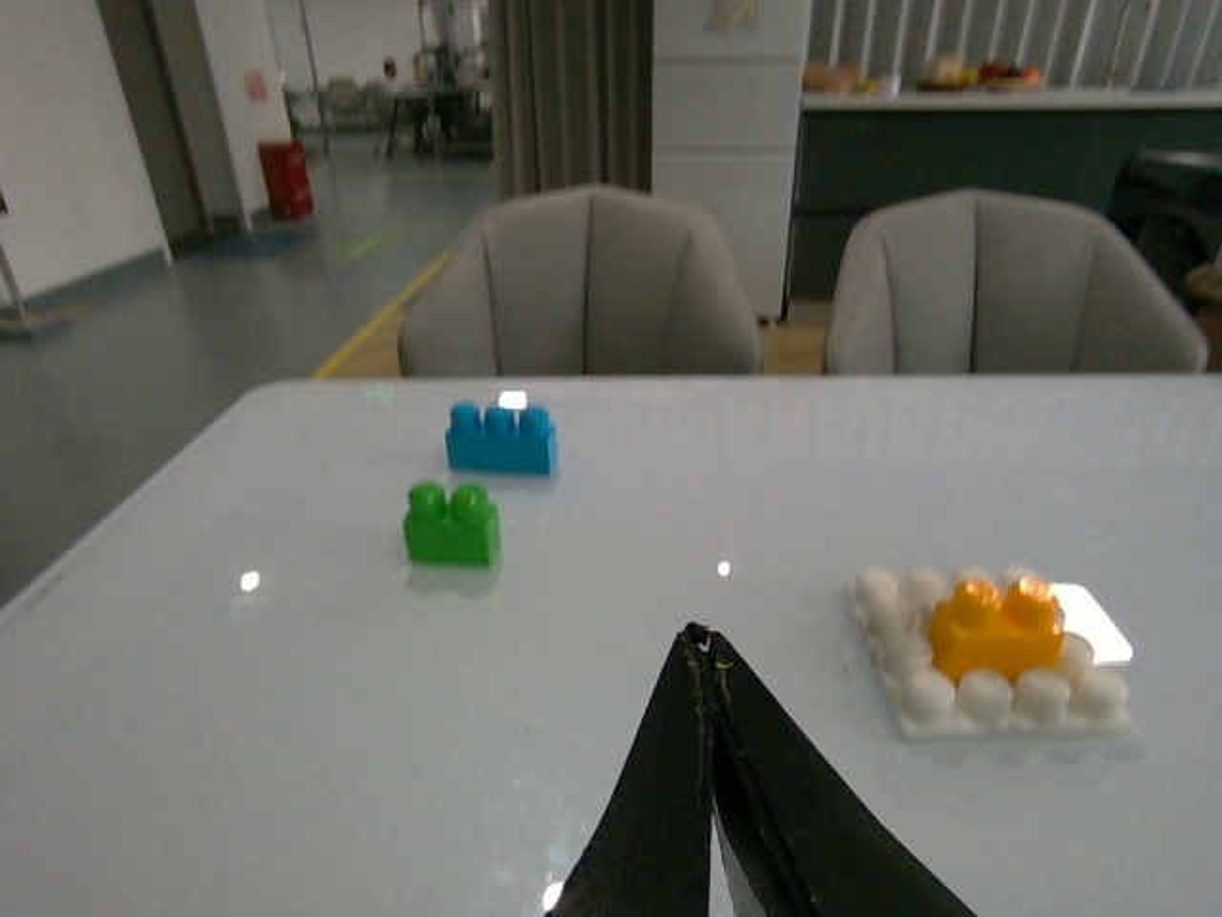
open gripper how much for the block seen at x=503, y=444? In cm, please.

around 5.9 cm

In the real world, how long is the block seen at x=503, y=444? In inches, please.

around 3.8 in

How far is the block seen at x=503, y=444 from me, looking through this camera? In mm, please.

around 678 mm

